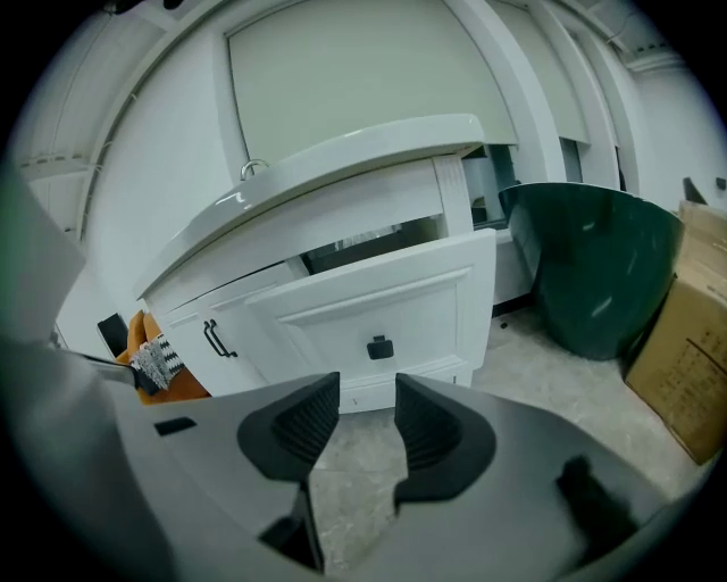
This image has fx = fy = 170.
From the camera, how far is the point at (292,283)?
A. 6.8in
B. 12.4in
A
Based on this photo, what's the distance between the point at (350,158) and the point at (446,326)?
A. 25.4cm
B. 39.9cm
A
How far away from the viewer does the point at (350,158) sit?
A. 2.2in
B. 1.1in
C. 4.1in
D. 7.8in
D
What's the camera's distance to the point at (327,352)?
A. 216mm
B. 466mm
A
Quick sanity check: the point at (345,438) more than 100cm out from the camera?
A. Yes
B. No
B
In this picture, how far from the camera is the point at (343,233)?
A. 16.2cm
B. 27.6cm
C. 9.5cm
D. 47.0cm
B
